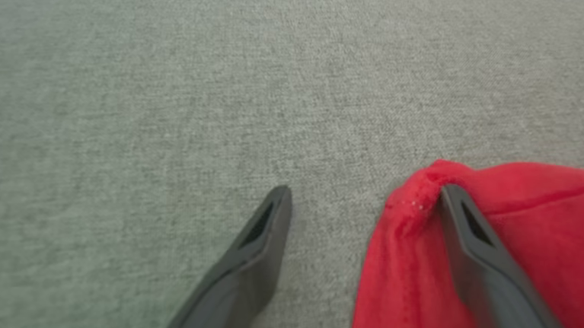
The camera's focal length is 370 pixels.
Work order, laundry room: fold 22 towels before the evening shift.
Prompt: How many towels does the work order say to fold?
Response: 22 towels

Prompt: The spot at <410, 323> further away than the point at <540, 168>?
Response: No

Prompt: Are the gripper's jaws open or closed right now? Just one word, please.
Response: Open

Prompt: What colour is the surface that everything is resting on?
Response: Greyish green

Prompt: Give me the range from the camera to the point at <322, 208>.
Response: 3.9 inches

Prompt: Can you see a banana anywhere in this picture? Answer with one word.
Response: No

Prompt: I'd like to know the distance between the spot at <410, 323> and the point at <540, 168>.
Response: 2.5 inches

